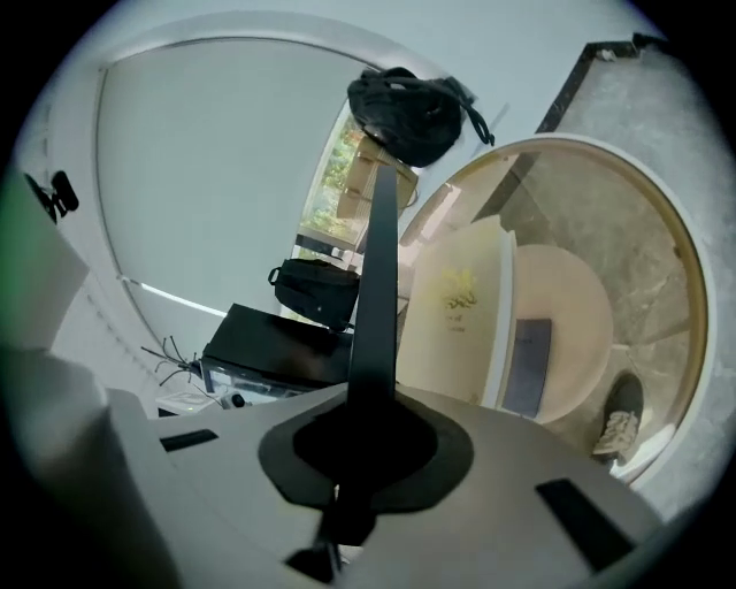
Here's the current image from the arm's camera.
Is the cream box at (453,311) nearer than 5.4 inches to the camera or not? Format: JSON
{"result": false}
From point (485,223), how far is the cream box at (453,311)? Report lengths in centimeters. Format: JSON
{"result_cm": 11.2}
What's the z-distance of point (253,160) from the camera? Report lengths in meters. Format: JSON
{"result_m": 0.606}
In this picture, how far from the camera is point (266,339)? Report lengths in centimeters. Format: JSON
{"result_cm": 83.5}
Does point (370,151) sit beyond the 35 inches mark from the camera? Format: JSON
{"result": false}
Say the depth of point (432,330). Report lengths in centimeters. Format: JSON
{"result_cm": 21.7}
